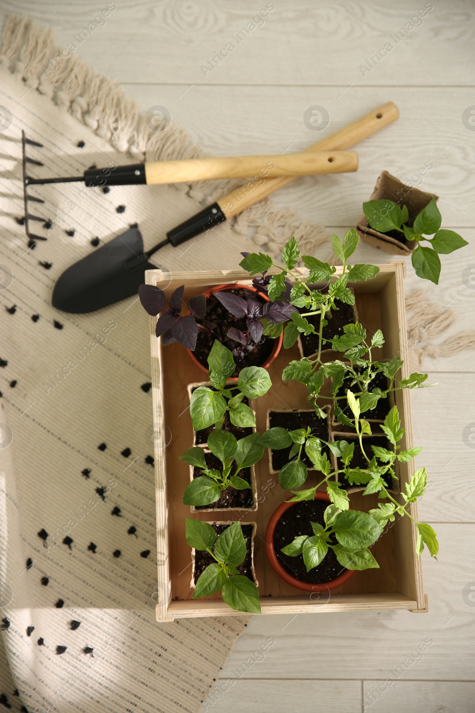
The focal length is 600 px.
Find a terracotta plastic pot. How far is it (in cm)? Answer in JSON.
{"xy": [279, 566], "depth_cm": 69.9}
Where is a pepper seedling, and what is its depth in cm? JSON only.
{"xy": [418, 232], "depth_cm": 67.7}
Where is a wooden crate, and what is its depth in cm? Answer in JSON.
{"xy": [270, 493], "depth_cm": 75.7}
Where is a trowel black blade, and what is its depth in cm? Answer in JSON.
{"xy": [102, 276], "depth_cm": 84.9}
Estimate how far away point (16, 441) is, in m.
0.841
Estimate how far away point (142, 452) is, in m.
0.838
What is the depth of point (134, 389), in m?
0.846
